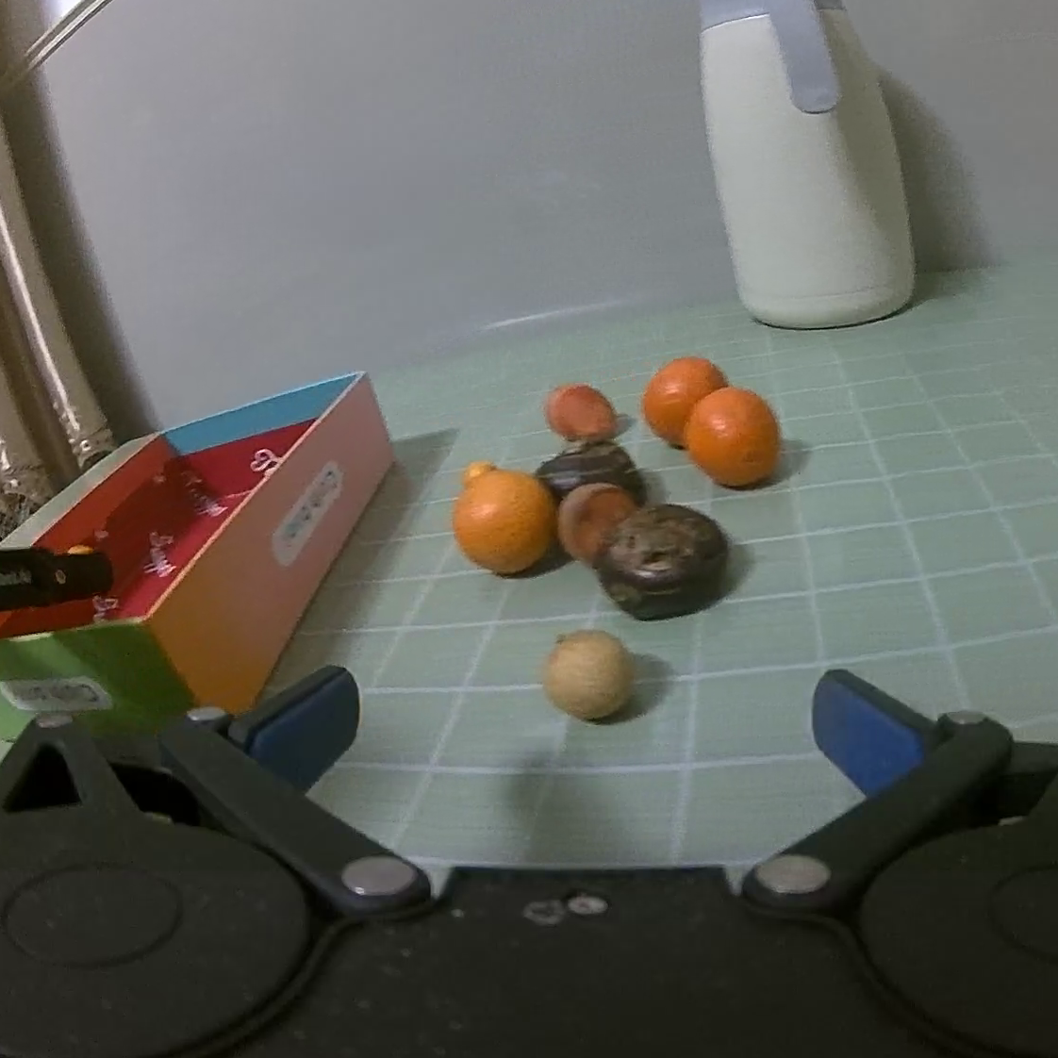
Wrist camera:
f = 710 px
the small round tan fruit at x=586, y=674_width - 24 millimeters
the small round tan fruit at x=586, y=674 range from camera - 182 millimeters
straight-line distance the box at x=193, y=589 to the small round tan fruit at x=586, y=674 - 136 millimeters
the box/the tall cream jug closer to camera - the box
